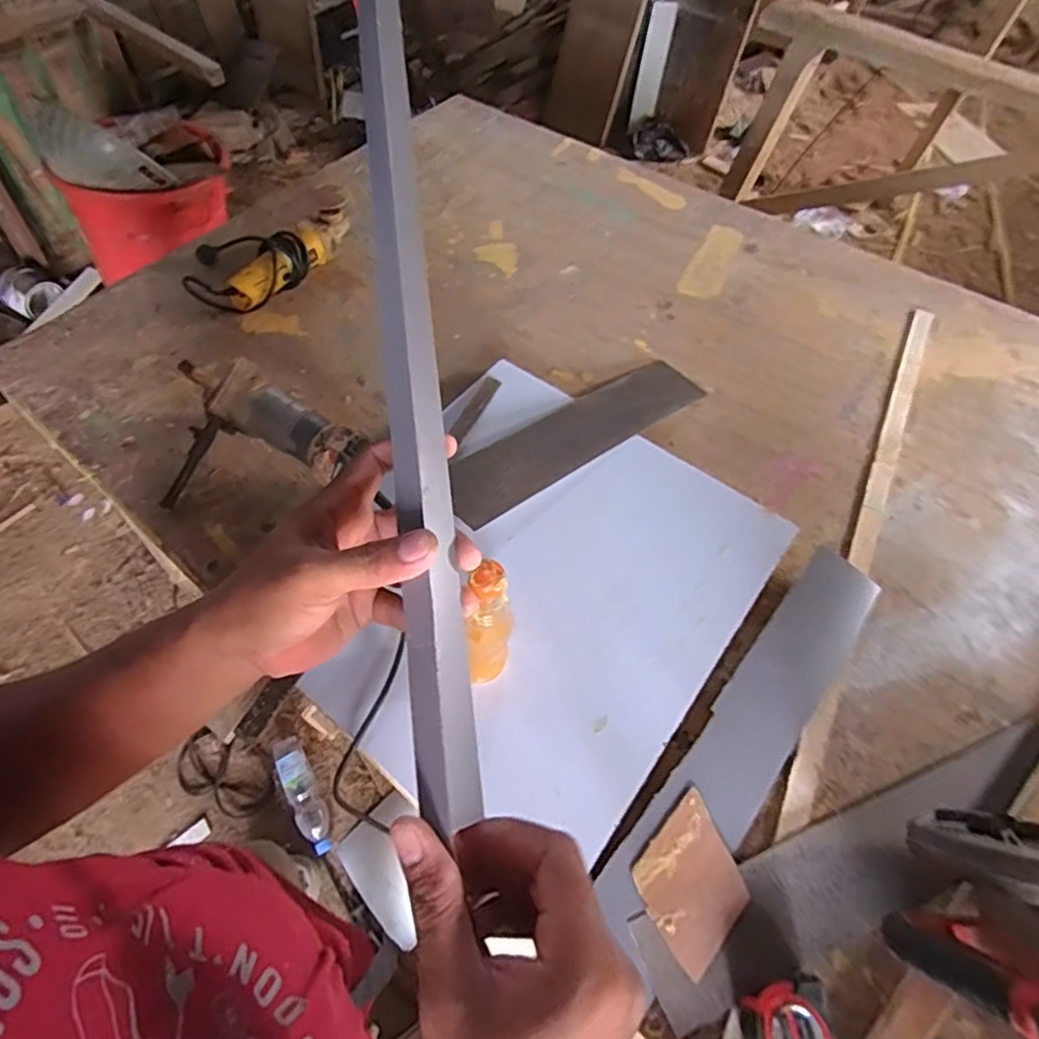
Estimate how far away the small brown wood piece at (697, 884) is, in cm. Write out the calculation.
Endpoints: (692, 786), (697, 982)
Physical size ≈ 17.9 cm
Apparent size = sqrt((697 - 692)^2 + (982 - 786)^2) = 196 px
Focal length ≈ 620 px
Depth = focal length * physical size / apparent size = 620 * 17.9 / 196 = 56.6 cm
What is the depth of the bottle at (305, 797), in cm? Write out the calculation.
Endpoints: (278, 741), (326, 854)
Physical size ≈ 26.3 cm
Apparent size = sqrt((326 - 278)^2 + (854 - 741)^2) = 123 px
Depth = focal length * physical size / apparent size = 620 * 26.3 / 123 = 132.6 cm
